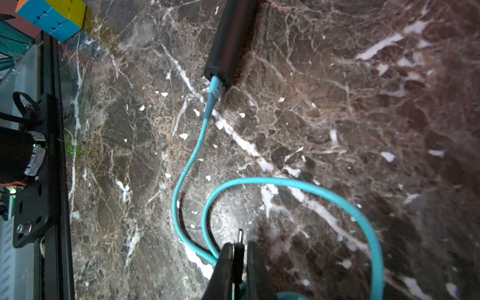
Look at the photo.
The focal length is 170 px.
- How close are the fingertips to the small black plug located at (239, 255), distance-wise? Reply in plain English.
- The gap between the jaw tips and the small black plug located at (239, 255) is about 0.5 cm.
